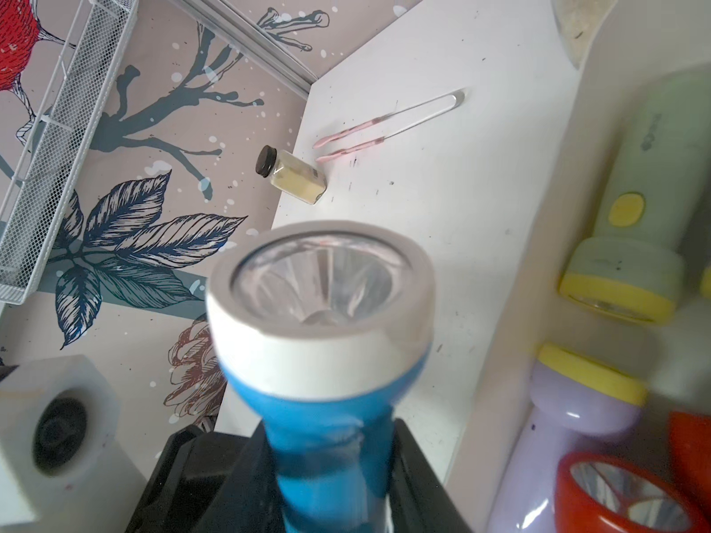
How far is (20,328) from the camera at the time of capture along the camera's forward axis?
42.6 centimetres

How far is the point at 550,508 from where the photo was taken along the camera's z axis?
162 millimetres

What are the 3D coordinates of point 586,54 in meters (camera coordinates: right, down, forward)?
(0.120, -0.104, 0.166)

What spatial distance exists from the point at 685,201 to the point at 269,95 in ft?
2.238

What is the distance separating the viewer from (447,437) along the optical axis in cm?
24.7

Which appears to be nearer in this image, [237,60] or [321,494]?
[321,494]

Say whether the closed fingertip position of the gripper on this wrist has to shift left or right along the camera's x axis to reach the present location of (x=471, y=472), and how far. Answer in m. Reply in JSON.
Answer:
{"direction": "right", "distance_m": 0.070}

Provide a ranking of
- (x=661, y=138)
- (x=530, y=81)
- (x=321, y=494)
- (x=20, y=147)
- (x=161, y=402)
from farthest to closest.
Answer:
(x=161, y=402)
(x=20, y=147)
(x=530, y=81)
(x=661, y=138)
(x=321, y=494)

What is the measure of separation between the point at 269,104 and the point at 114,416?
676 mm

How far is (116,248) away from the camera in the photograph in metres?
0.495

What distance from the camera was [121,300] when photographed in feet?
1.662

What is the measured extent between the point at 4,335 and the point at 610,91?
2.441 ft

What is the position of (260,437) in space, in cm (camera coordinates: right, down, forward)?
(-2.6, 4.2, 7.8)

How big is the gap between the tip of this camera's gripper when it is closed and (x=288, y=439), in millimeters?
32

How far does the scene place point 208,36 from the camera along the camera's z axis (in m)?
0.556

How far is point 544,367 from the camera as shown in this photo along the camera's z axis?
0.574 feet

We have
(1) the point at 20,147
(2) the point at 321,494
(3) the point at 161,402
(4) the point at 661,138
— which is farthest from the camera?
(3) the point at 161,402

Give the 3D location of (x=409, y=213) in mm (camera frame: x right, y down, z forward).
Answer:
(58, -55, 335)

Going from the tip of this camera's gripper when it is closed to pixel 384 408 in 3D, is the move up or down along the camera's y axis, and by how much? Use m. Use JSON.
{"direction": "up", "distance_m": 0.021}

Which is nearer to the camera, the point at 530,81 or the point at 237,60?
the point at 530,81

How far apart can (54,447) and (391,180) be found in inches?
13.87

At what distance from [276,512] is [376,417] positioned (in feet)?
0.142

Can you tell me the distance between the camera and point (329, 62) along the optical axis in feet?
2.028

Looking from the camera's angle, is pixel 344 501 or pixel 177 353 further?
pixel 177 353

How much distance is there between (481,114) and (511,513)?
29.5 centimetres

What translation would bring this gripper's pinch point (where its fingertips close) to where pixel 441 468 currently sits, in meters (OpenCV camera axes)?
(0.074, 0.099, 0.149)

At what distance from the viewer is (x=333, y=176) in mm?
477
